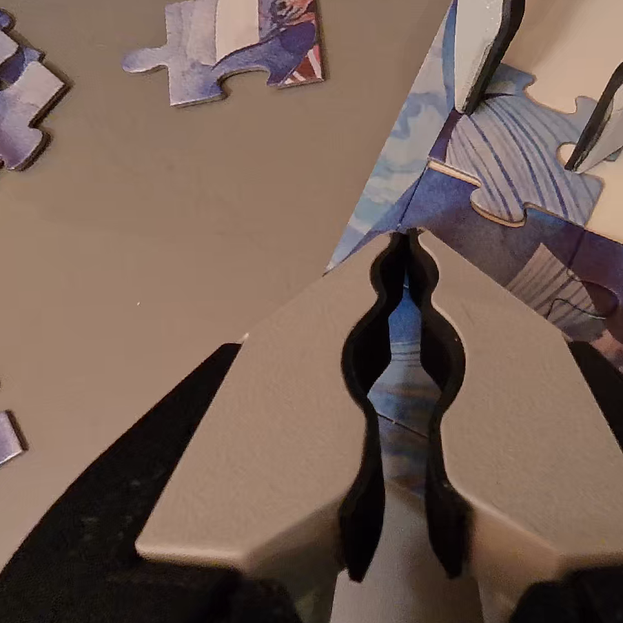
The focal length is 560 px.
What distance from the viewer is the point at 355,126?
16.1cm

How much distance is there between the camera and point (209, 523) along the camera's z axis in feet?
0.235

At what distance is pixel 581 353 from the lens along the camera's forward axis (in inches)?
3.47

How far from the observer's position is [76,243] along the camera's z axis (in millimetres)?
182

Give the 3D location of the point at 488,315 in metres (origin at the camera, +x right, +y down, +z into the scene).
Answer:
(0.034, 0.001, 0.100)

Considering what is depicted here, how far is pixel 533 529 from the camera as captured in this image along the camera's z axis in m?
0.063

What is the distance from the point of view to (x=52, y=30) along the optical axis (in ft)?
0.635

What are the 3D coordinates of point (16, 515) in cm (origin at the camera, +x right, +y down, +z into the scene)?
(-7.9, 5.7, 17.8)

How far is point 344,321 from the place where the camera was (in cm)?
10.3

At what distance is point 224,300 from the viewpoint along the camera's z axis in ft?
0.546

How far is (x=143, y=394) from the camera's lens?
17.0 cm
